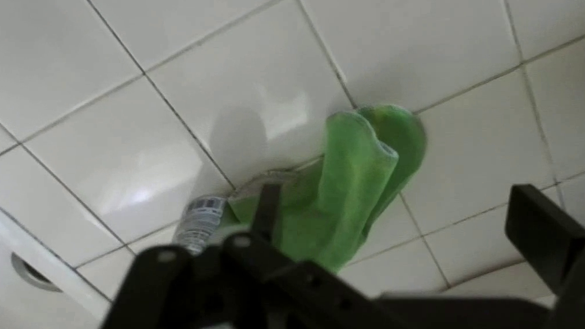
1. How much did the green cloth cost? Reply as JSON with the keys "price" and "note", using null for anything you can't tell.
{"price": null, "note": "The photo can't show what the cloth cost."}
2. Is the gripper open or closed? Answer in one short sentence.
The gripper is open.
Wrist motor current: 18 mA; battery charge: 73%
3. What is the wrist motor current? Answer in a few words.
18 mA
4. What's the z-distance of the surface at (454, 237) from the camera, in centimetres? Tell me briefly.
35.7 centimeters, roughly.
5. Compute the depth of the green towel at (353, 185) in camera coordinates. (Unit: centimetres) Answer in a sentence.
I'd say 25.3 centimeters.
6. Determine whether the surface at (173, 173) is located at a distance greater than 50 centimeters from the camera. Yes or no?
no
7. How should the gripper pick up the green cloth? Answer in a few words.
Pinch a raised fold, then lift.
8. Next: the surface at (158, 22) or the surface at (462, 272), which is closer to the camera? Answer in a sentence.
The surface at (158, 22) is closest.
